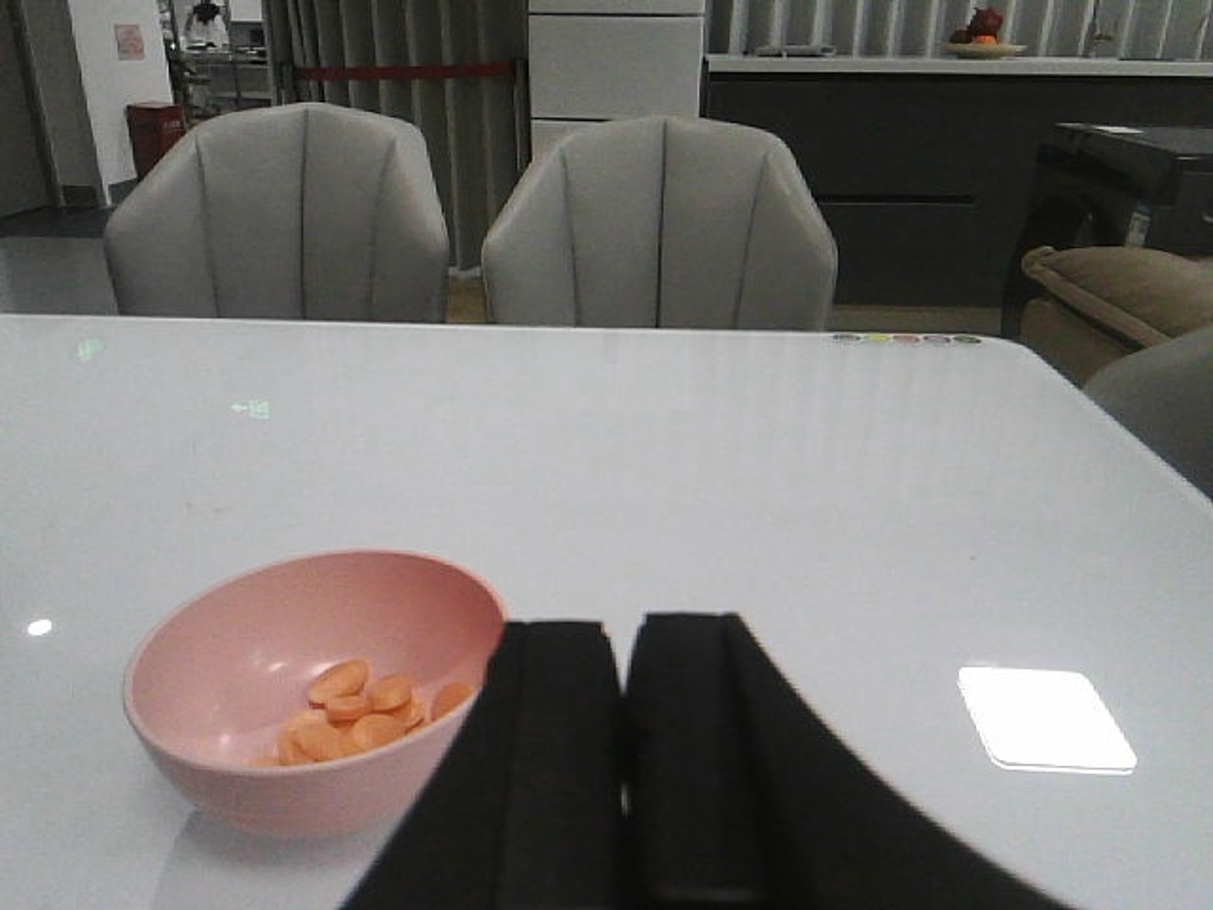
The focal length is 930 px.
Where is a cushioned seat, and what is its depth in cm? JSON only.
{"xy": [292, 209], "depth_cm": 129.9}
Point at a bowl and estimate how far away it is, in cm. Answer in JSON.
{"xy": [217, 677], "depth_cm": 37.4}
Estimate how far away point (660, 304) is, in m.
1.284
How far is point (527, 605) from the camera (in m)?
0.472
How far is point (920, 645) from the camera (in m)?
0.443
